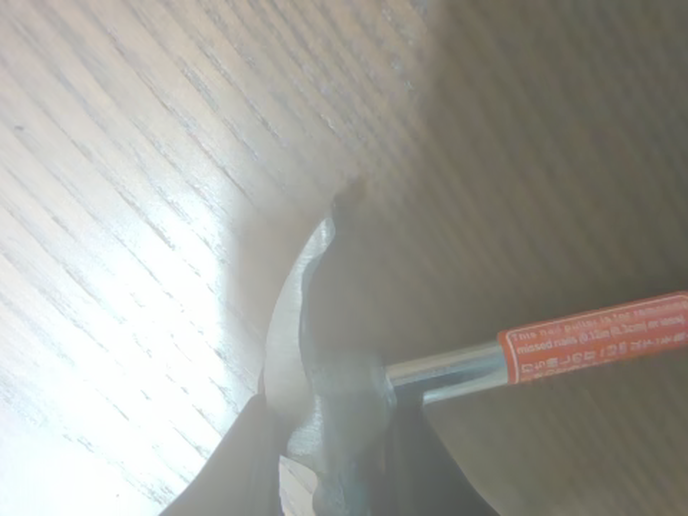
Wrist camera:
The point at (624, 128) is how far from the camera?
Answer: roughly 3.3 in
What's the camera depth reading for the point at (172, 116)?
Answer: roughly 3.2 in
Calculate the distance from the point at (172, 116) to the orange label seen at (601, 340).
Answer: roughly 3.4 in
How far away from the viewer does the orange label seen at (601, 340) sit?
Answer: roughly 3.3 in
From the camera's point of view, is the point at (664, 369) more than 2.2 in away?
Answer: yes
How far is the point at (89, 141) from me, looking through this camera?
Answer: roughly 3.2 in
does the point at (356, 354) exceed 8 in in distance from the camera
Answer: no
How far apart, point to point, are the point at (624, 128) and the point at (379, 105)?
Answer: roughly 1.8 in
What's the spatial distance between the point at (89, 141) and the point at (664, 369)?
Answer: roughly 4.8 in
